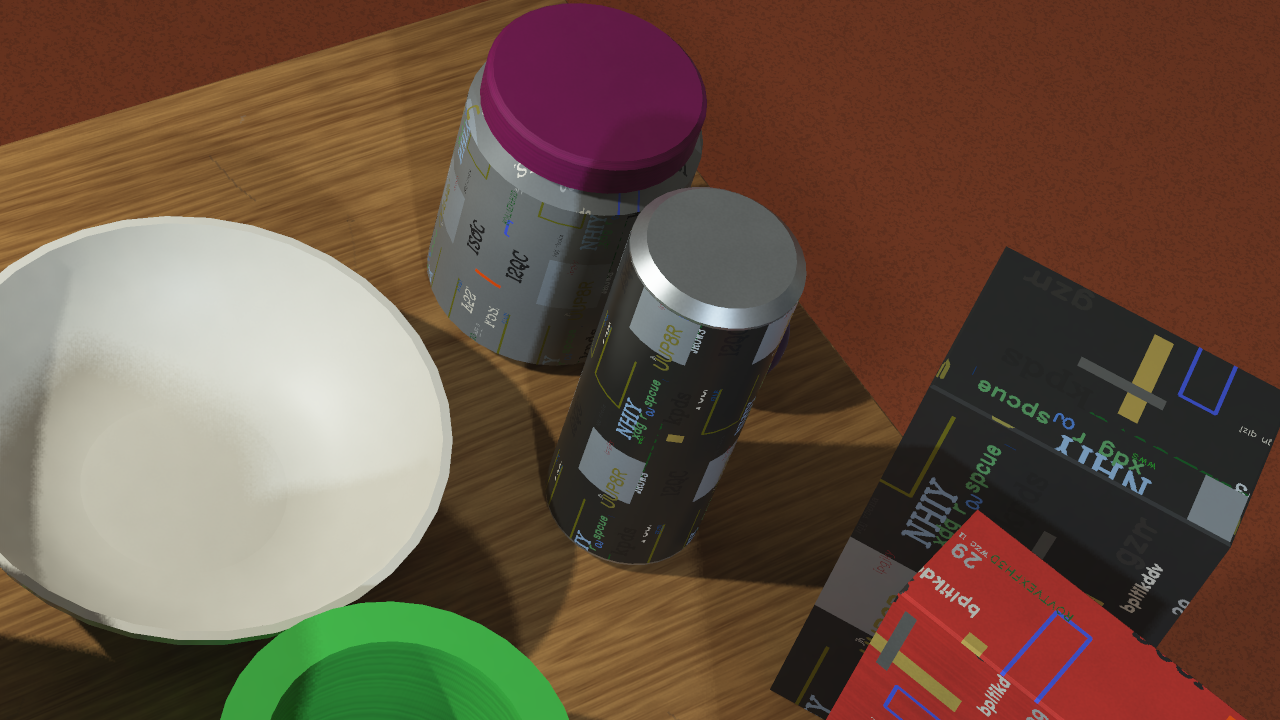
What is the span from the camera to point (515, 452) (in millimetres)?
848

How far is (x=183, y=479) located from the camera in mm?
808

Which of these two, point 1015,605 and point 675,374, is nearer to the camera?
point 1015,605

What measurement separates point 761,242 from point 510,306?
0.126 m

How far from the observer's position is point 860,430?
887mm

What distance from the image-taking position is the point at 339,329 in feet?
2.720

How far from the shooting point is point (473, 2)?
80.46 inches

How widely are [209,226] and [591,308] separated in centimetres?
12.7

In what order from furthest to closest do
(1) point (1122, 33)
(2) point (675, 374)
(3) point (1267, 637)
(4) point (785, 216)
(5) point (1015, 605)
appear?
1. (1) point (1122, 33)
2. (4) point (785, 216)
3. (3) point (1267, 637)
4. (2) point (675, 374)
5. (5) point (1015, 605)

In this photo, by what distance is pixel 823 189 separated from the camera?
200.6 cm

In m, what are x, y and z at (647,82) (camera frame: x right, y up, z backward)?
(0.002, 0.089, -0.817)

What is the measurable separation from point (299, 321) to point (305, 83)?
12.9 cm

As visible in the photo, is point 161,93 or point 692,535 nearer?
point 692,535

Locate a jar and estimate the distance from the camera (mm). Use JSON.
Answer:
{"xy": [559, 175], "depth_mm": 797}

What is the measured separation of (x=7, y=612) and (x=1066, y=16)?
1.574m

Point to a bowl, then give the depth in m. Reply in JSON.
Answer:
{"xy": [209, 430], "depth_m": 0.821}

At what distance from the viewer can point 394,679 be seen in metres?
0.755

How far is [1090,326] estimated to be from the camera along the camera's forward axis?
0.714 m

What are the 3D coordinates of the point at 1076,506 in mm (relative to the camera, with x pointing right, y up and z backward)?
(118, -40, -694)
